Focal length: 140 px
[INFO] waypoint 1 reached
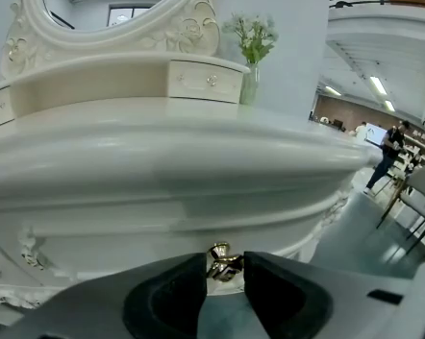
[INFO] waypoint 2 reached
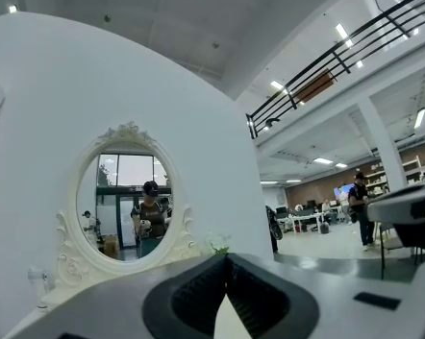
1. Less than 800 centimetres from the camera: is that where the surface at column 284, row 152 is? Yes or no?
Yes.
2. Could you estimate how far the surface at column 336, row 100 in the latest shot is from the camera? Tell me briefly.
180.2 centimetres.
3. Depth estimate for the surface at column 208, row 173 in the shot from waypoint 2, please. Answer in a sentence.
The depth is 85.6 centimetres.
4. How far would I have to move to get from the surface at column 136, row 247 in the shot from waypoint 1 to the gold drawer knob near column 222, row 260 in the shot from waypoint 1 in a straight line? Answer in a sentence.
They're about 6.3 centimetres apart.
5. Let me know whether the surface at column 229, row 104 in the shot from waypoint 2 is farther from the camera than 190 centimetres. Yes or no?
No.
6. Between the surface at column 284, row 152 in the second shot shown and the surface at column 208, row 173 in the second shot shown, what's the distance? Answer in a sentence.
That's roughly 356.5 centimetres.
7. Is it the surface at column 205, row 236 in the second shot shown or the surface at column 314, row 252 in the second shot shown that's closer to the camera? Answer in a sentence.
The surface at column 205, row 236 in the second shot shown is closer to the camera.
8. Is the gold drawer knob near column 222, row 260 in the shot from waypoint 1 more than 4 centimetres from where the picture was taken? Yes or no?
Yes.
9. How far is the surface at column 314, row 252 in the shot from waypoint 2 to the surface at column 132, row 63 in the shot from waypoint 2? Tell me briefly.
423.2 centimetres
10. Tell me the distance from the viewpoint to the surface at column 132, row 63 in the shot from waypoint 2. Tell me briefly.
Approximately 86.1 centimetres.
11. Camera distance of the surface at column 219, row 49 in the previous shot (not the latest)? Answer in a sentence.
It's 36.2 centimetres away.
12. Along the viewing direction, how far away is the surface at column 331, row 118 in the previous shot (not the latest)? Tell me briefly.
453.7 centimetres from the camera.
